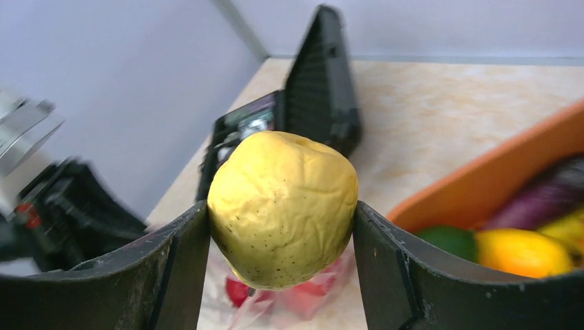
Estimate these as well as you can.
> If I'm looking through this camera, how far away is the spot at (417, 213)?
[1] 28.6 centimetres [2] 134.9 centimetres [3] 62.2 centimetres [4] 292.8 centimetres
1
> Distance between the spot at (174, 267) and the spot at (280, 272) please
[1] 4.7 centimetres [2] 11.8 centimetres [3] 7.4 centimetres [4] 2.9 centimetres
1
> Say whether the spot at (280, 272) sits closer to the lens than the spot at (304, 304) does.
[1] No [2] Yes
2
